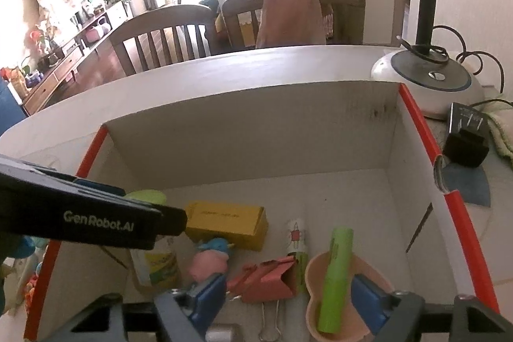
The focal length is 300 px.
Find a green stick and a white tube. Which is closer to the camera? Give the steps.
Green stick: pixel (335, 281), depth ≈ 20.5 cm
White tube: pixel (296, 241), depth ≈ 23.8 cm
Compare the depths: 20.5 < 23.8
Closer to the camera: green stick
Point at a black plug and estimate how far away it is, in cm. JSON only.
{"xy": [463, 139], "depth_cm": 26.2}
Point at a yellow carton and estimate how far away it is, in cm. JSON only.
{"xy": [227, 223], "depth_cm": 23.7}
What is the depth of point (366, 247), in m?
0.248
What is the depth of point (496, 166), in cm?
28.6
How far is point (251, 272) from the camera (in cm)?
22.5
